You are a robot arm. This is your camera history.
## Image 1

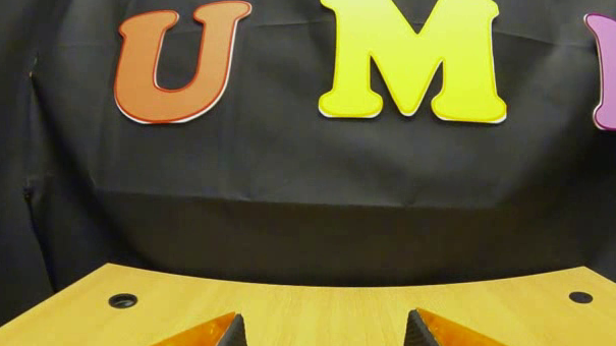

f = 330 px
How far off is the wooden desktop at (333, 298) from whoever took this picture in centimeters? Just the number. 49.0
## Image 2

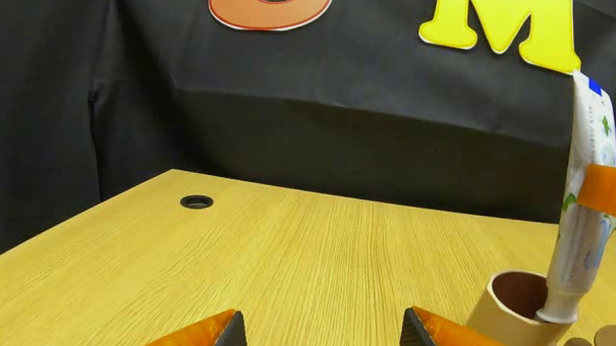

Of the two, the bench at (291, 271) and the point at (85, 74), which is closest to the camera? bench at (291, 271)
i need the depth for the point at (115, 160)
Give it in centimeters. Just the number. 64.8
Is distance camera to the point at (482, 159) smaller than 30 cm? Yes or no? No
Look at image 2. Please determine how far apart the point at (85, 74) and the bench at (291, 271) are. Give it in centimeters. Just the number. 62.8
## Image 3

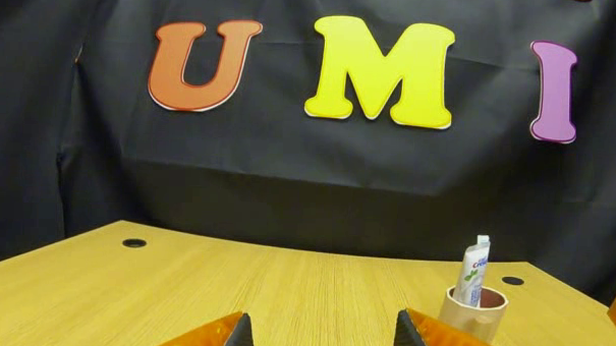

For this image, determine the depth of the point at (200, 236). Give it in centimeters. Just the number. 66.1
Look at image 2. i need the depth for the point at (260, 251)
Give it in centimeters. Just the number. 34.8
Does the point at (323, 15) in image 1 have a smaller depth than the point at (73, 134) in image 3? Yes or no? Yes
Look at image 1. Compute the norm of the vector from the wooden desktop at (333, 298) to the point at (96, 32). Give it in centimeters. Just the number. 76.7
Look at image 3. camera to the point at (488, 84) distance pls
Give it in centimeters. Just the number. 61.0
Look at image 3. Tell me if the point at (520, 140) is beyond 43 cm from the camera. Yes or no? Yes
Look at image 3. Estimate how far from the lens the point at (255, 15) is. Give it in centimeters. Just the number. 66.2
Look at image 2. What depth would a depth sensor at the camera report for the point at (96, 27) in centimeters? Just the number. 52.5
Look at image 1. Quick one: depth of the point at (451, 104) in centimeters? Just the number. 48.9
